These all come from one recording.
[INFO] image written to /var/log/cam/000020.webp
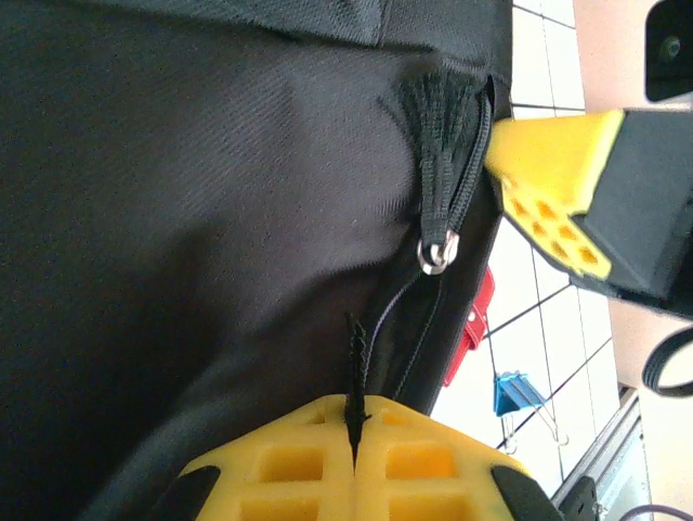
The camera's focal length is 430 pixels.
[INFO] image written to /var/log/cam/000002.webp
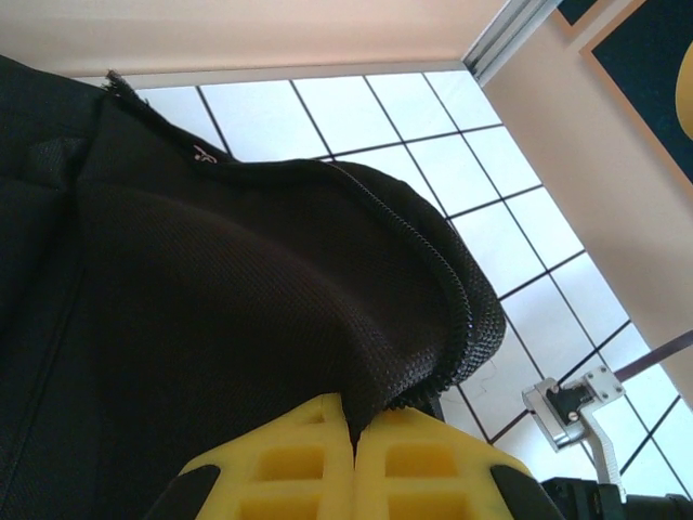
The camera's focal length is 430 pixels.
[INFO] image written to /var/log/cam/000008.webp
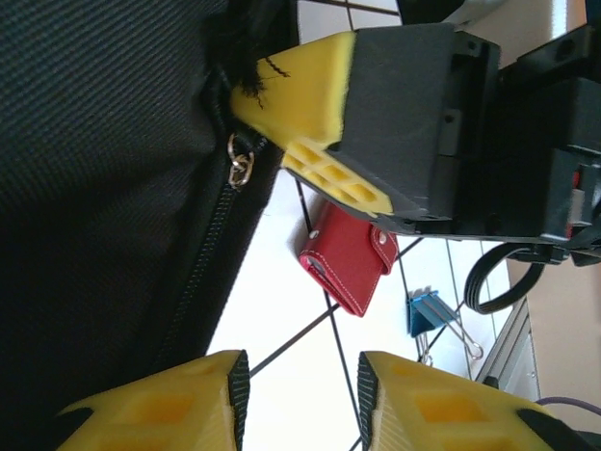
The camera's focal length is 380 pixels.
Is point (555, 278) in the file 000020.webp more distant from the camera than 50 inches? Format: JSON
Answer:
{"result": false}
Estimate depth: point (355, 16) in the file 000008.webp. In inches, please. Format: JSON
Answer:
{"result_in": 11.5}
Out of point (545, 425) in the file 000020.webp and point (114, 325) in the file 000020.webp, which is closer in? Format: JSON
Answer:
{"result": "point (114, 325) in the file 000020.webp"}
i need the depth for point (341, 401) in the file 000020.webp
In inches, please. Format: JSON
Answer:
{"result_in": 3.4}
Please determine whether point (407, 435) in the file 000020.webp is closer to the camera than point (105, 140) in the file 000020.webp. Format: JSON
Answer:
{"result": true}
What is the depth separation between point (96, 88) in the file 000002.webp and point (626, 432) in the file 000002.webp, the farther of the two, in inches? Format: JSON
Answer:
{"result_in": 3.9}
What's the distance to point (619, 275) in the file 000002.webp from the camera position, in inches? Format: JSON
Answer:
{"result_in": 23.1}
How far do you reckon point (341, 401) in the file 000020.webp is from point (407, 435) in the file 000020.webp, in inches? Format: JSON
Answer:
{"result_in": 0.7}
